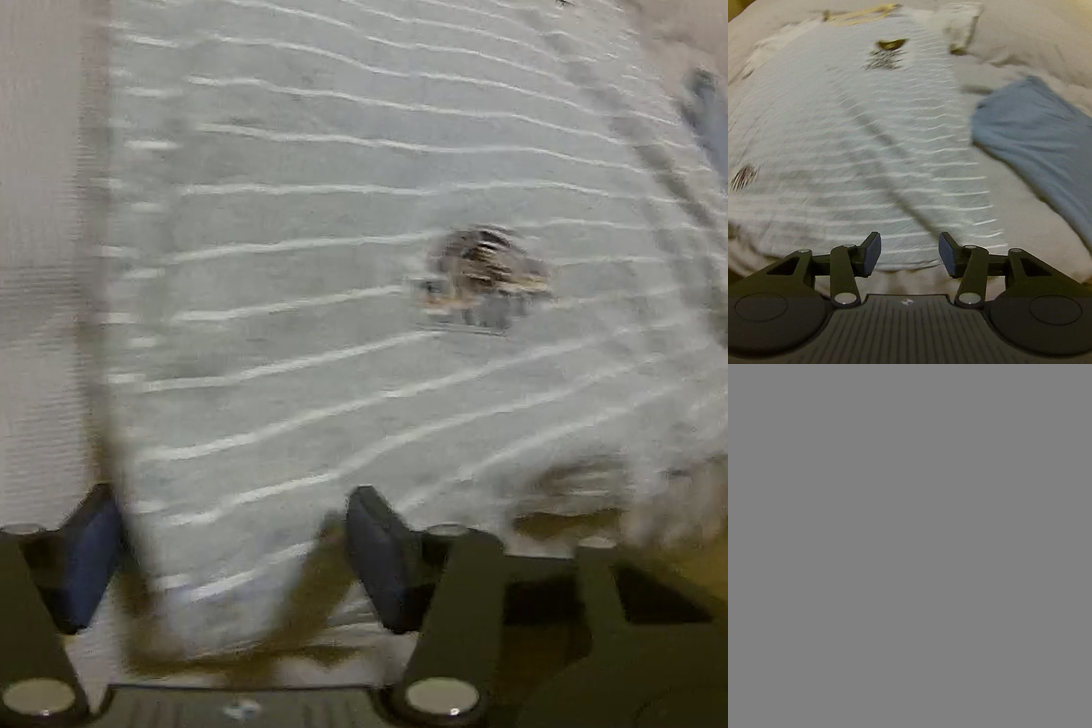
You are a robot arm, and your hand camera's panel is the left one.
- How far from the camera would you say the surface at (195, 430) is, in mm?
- About 147 millimetres
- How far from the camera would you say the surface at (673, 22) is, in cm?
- About 54.8 centimetres
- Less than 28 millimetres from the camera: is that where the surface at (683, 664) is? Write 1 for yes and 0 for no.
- 0
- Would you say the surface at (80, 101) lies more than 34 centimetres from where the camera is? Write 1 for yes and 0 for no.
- 0
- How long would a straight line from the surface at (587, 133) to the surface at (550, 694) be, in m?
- About 0.319 metres
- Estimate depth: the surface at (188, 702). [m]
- About 0.060 metres
